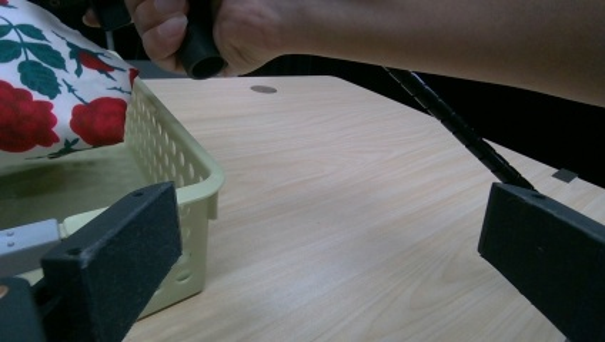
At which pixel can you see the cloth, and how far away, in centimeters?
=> (50, 93), 14.4 cm
